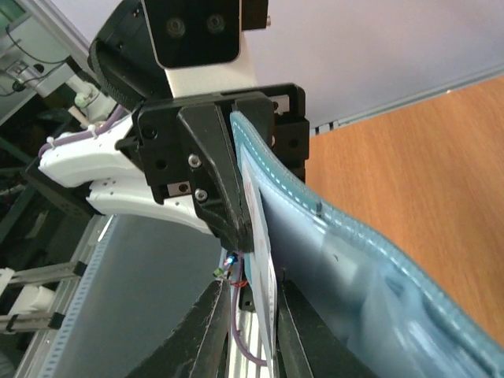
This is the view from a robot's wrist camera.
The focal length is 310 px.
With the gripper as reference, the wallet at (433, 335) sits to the right.
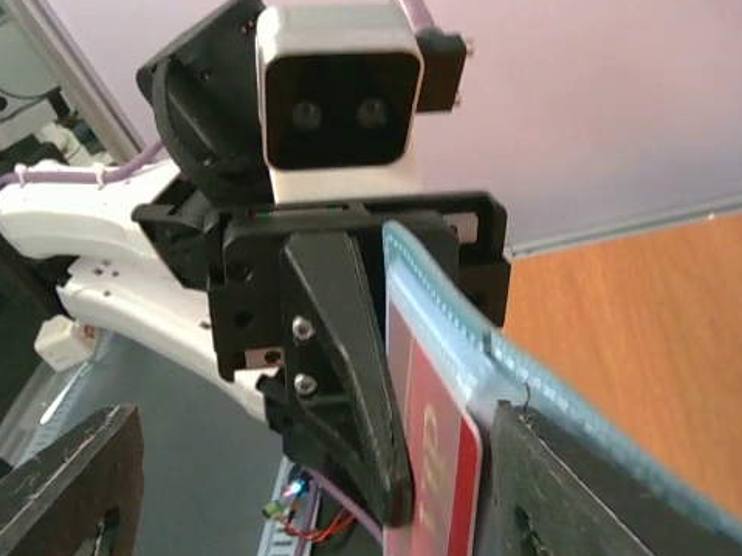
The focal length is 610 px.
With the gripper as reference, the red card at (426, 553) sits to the right.
